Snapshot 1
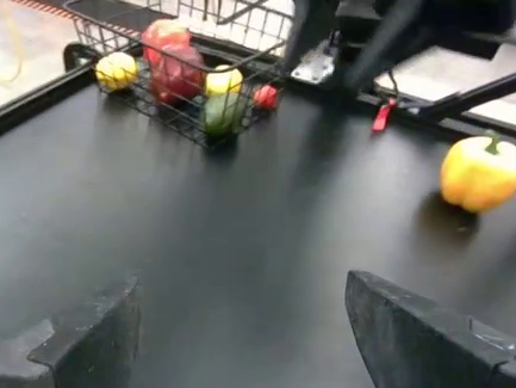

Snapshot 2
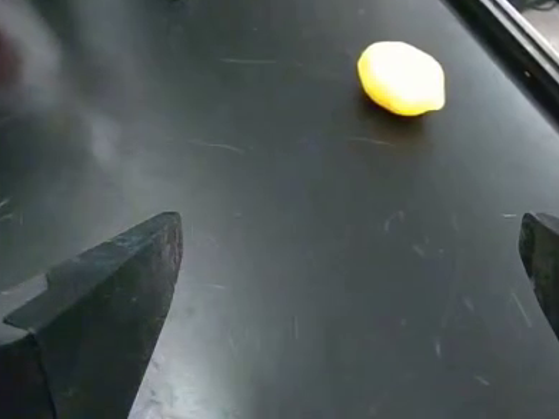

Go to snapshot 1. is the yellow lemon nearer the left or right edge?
left
